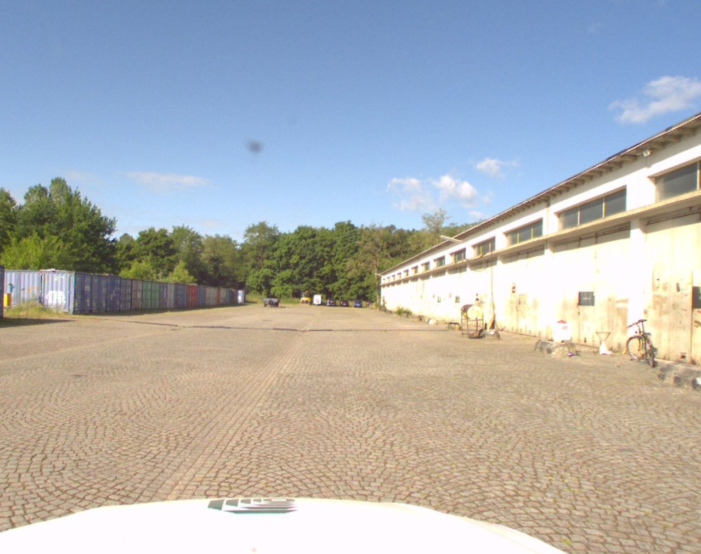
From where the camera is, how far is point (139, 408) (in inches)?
254

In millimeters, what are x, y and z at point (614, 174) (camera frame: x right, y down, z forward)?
(7550, -2974, 18003)

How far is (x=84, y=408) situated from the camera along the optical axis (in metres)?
6.16

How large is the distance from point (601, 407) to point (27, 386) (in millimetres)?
8331

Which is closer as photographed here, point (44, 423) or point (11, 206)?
point (44, 423)

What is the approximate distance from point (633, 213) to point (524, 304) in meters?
9.66

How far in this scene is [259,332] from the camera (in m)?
23.2

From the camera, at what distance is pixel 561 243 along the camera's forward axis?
21.8 m

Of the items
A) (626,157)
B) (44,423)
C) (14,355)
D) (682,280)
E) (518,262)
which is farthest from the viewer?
(518,262)

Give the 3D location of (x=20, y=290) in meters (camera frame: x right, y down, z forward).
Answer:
(-19.80, 0.78, 28.55)

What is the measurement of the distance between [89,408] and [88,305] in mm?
27888

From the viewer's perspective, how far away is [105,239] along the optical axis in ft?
234

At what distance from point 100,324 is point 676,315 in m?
20.9

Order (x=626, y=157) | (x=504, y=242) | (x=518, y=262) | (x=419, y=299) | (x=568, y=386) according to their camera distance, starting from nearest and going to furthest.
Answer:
(x=568, y=386) < (x=626, y=157) < (x=518, y=262) < (x=504, y=242) < (x=419, y=299)

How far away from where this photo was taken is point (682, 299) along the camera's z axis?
48.5 feet

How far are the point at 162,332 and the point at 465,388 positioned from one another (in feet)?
48.5

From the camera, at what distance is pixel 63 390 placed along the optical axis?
7178mm

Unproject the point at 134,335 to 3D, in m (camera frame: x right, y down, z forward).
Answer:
(-8.34, 2.20, 19.08)

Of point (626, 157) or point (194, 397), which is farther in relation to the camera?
point (626, 157)

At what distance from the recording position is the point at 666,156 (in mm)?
15486

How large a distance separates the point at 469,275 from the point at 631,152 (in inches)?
719

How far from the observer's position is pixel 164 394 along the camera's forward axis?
24.5 ft

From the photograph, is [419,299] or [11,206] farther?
[11,206]
